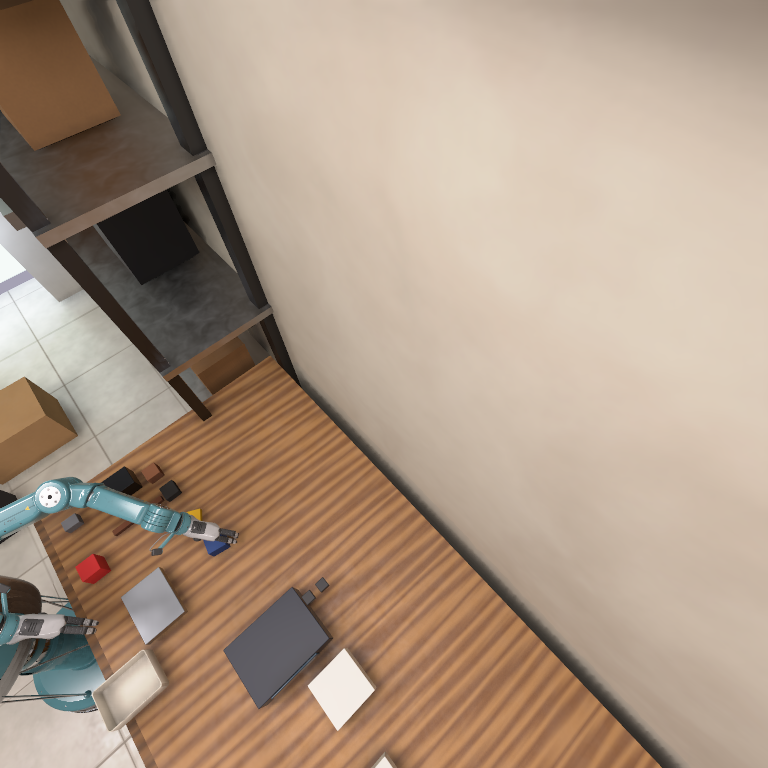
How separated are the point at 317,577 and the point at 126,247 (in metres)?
1.253

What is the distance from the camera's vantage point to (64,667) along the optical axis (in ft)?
5.375

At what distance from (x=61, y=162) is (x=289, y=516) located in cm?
116.9

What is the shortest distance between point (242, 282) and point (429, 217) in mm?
1026

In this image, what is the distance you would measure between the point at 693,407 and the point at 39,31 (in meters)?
1.378

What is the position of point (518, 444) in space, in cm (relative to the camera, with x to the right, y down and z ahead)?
(23.5, 10.6, 74.8)

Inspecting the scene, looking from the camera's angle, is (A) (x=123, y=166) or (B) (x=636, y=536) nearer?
(B) (x=636, y=536)

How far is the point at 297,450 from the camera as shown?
1.595 metres

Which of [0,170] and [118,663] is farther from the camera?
[118,663]

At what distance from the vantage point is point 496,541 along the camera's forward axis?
1177 millimetres

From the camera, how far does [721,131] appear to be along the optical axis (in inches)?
11.08

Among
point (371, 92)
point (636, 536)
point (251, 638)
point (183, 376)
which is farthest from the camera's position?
point (183, 376)

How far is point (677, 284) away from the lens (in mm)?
365

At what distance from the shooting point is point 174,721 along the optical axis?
3.911 ft

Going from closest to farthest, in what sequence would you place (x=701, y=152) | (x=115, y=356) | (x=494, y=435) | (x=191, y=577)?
(x=701, y=152)
(x=494, y=435)
(x=191, y=577)
(x=115, y=356)

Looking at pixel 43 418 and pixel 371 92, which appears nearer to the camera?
pixel 371 92

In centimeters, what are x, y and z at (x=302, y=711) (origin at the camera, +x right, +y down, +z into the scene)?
(-22.7, 91.4, 119.4)

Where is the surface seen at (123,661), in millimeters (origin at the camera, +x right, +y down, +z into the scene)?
(-773, 823, 1269)

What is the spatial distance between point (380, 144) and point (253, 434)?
1.296m

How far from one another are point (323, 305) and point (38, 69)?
0.794 m

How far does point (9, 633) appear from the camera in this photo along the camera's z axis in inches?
38.67

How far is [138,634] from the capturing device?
4.278ft

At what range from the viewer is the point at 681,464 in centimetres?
48.7
